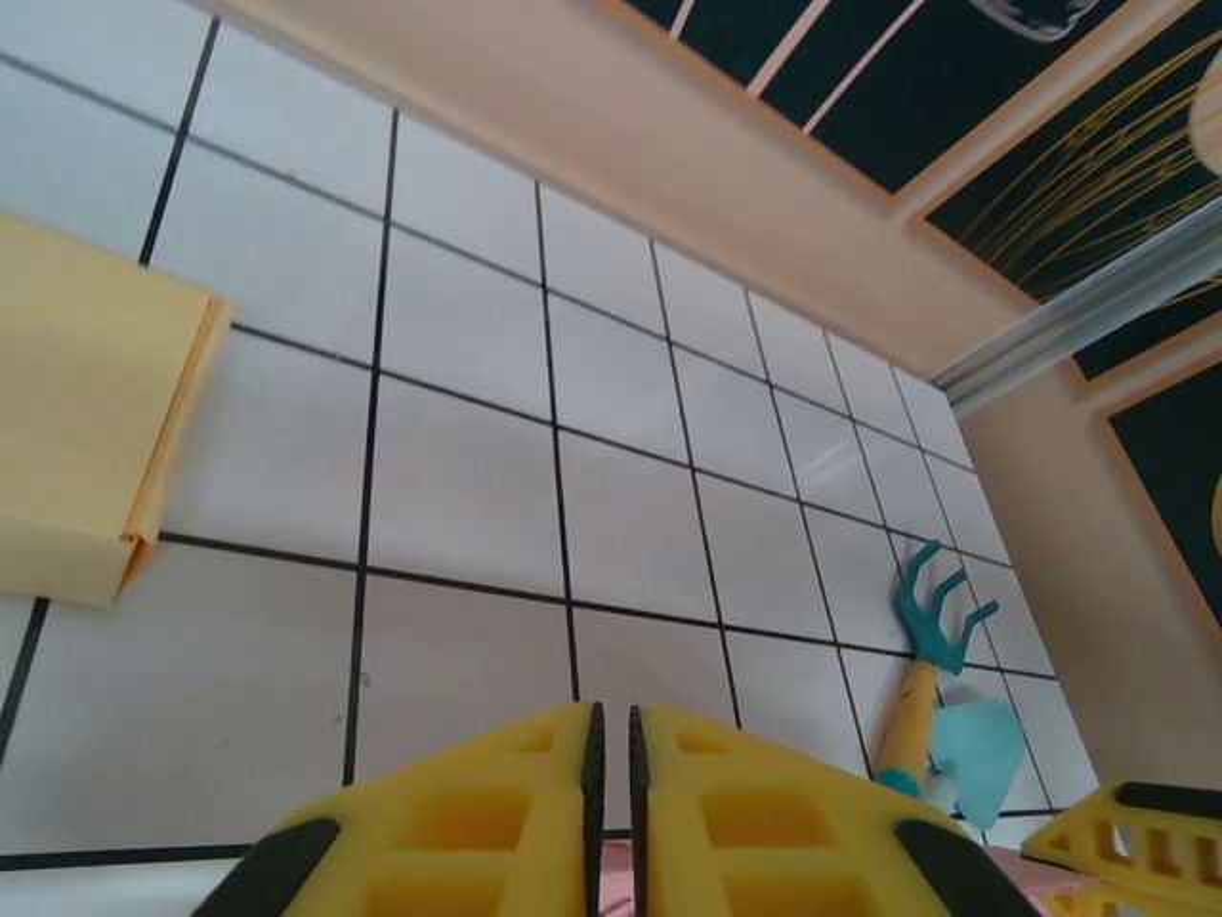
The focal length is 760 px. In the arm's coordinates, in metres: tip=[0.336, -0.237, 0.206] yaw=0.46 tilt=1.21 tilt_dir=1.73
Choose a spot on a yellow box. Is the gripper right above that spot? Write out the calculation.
Yellow box: at (107, 342)
Going straight down, the gripper lands at: (199, 899)
Gap right in the image ≈ -0.085 m
Gap up in the image ≈ 0.144 m
Image right, in the arm's axes = (cos(yaw), sin(yaw)) = (cos(0.46), sin(0.46)) = (0.896, 0.444)
Image up, in the arm's axes = (-sin(yaw), cos(yaw)) = (-0.444, 0.896)
Move = gap right · image right + gap up · image up = -0.085 · (0.896, 0.444) + 0.144 · (-0.444, 0.896) = (-0.140, 0.091) m
Goal = tip + move = (0.336, -0.237) + (-0.140, 0.091) = (0.196, -0.146) m
Distance to move = √((-0.140)² + 0.091²) = 0.167 m
Lined up (within 0.02 m)? 0.167 ≥ 0.02, so no
